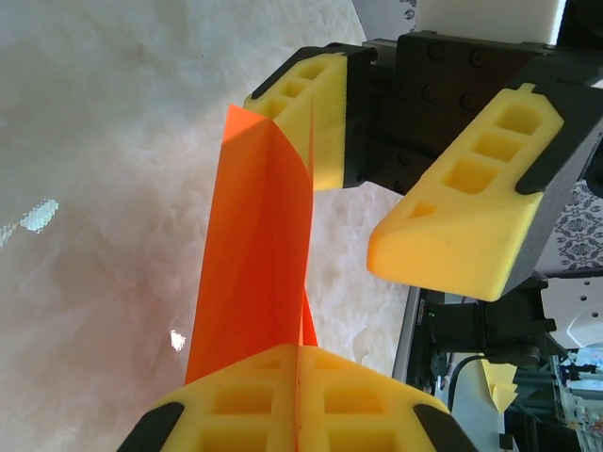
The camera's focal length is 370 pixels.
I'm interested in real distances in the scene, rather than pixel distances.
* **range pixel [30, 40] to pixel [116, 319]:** 0.121m
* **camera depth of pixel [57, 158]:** 0.152m
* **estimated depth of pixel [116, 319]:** 0.161m
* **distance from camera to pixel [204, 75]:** 0.232m
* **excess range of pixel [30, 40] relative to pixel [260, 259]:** 0.038m
